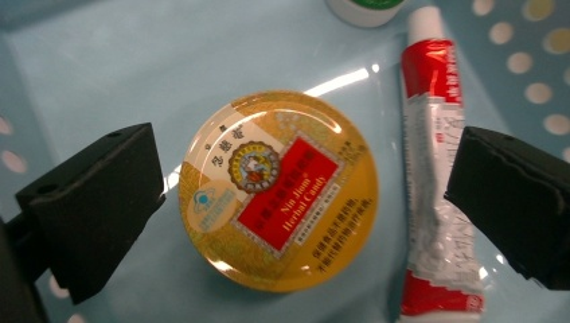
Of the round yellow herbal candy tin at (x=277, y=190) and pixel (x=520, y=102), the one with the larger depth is pixel (x=520, y=102).
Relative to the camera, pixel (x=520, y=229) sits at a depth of 2.5 inches.
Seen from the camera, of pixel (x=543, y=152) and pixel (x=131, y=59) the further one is pixel (x=131, y=59).
